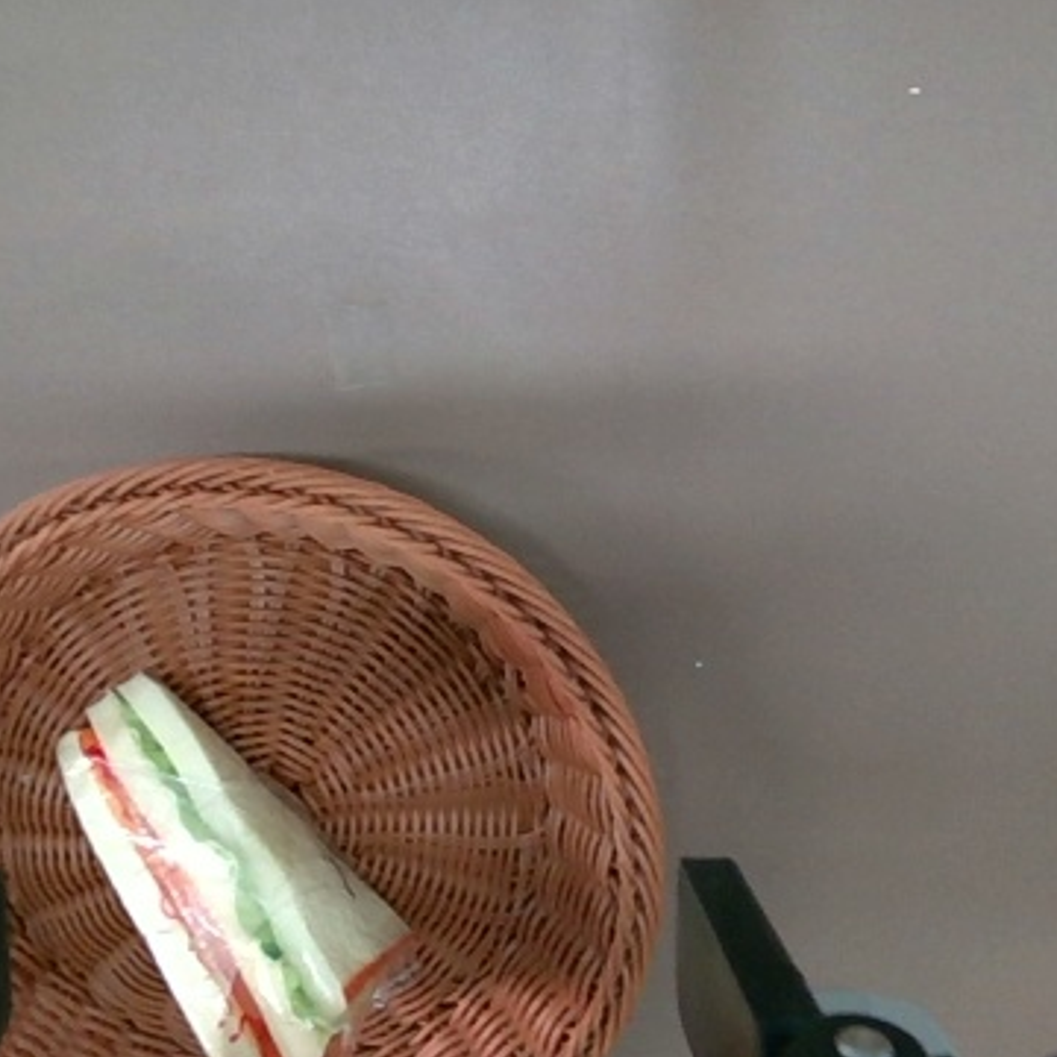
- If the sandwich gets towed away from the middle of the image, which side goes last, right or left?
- right
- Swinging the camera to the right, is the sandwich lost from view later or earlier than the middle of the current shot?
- earlier
